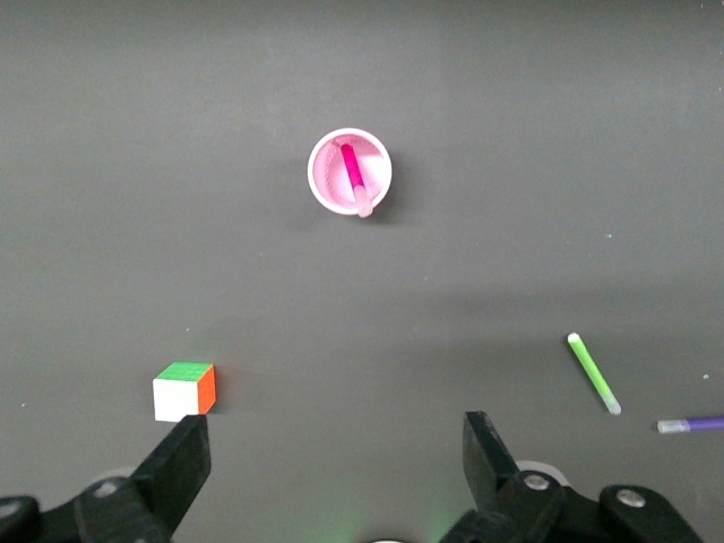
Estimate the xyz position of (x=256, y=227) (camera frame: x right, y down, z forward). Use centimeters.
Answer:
(-14.6, -6.5, 58.5)

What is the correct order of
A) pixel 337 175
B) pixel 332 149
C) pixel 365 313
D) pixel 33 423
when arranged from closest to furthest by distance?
pixel 332 149 → pixel 337 175 → pixel 365 313 → pixel 33 423

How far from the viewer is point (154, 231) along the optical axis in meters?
0.594

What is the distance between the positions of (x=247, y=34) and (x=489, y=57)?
0.295 metres

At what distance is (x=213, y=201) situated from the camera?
58.1 cm

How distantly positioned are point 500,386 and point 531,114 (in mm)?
359

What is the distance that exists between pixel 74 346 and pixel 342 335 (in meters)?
0.399

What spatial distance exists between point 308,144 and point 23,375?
553 mm

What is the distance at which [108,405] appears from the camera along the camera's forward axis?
65.8cm

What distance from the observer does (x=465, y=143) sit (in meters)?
0.544

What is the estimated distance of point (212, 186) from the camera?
1.890 feet

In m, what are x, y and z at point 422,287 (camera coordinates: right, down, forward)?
(0.076, 0.015, 0.587)

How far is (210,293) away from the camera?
60.9 cm

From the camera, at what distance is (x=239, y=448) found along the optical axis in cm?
65.9

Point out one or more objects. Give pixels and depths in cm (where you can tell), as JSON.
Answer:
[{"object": "cup", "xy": [326, 170]}, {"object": "marker", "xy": [353, 179], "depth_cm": 48.7}]

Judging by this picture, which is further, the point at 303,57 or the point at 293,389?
the point at 293,389

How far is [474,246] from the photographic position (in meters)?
0.571

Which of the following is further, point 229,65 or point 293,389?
point 293,389
